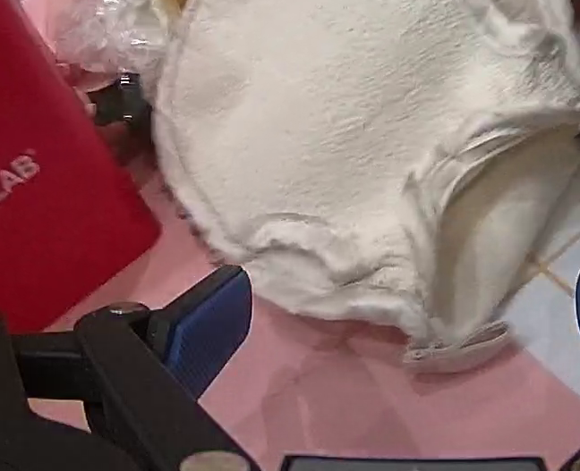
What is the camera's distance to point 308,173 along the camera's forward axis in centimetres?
19.2

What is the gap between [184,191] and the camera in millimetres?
220

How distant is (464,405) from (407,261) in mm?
40

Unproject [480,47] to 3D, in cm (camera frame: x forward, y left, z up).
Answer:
(17.5, -5.2, 5.2)

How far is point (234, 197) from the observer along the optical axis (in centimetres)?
20.6

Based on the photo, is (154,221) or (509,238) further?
(154,221)

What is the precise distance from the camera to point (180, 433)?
75mm

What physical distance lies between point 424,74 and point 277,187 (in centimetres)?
5.4

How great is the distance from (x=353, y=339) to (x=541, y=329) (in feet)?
0.170

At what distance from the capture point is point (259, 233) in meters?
0.198

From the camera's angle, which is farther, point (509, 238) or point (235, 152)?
point (235, 152)

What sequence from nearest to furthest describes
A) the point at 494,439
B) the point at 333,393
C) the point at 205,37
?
the point at 494,439, the point at 333,393, the point at 205,37

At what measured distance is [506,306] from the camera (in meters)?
0.174

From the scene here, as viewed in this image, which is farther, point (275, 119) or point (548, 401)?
point (275, 119)

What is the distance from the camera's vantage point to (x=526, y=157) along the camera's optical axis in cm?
17.1

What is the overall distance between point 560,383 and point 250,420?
0.276ft

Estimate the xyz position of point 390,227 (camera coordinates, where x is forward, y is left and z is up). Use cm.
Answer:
(17.2, -2.6, 0.2)

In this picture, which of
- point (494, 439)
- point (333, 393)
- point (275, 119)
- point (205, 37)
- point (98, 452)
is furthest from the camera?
point (205, 37)

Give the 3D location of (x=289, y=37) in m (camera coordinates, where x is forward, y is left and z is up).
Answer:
(0.203, 0.001, 0.061)

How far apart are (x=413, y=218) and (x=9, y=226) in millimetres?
134

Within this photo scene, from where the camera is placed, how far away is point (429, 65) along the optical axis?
18.0 centimetres

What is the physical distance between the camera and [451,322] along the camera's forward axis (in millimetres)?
165

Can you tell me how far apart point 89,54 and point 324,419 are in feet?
0.539
